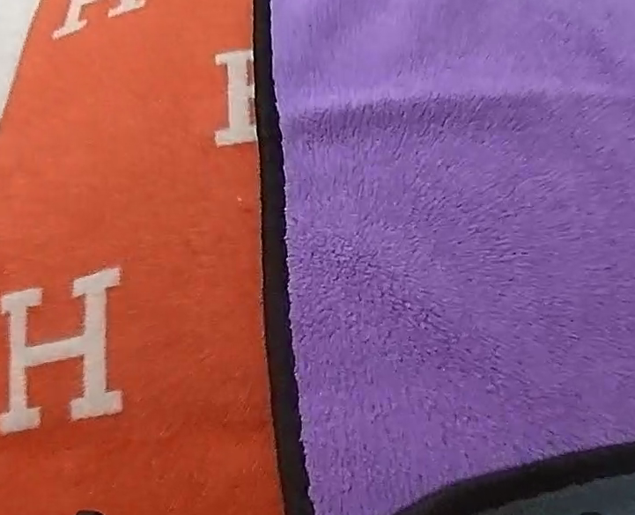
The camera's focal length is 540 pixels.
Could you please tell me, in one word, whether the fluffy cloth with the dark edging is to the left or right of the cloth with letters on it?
Right
Depth to point (321, 27), please. A rough figure will do.
0.19 m.
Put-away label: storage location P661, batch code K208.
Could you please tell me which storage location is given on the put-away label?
Location P661
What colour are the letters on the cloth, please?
White or off-white
Estimate the distance that separates the purple towel @ (557, 165) and point (321, 27). A rough figure will do.
0.10 m.
Give me the range from the camera to the purple towel @ (557, 165). A rough figure will do.
0.16 m.
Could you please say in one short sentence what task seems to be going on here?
It looks like cloths or towels are being handled, perhaps for folding or arranging.
